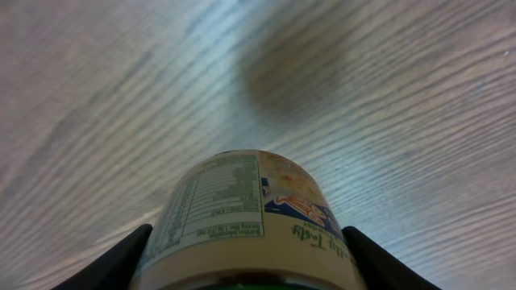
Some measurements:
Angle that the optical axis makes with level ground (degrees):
64°
